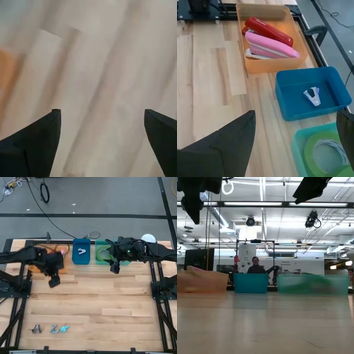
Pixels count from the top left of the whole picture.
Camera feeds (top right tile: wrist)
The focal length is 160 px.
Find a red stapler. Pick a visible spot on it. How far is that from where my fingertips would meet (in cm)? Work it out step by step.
Where the fingertips would meet: at (298, 116), depth ≈ 10.9 cm
Red stapler: at (269, 30), depth ≈ 50.9 cm
Ahead = object depth - fingertip depth = 50.9 - 10.9 = 40.0 cm
Right of the fingertips ≈ -5.3 cm
Down from the fingertips ≈ -20.8 cm
Total distance = √(ahead² + right² + down²) = √(40.0² + (-5.3)² + (-20.8)²) = 45.4 cm
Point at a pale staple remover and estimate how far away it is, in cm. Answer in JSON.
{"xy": [312, 96], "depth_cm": 47.1}
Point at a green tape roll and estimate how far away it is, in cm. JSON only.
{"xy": [324, 150], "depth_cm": 39.7}
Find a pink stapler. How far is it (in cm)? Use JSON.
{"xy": [274, 46], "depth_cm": 46.3}
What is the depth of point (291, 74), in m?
0.441
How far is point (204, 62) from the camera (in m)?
0.463
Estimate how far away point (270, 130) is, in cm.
40.2
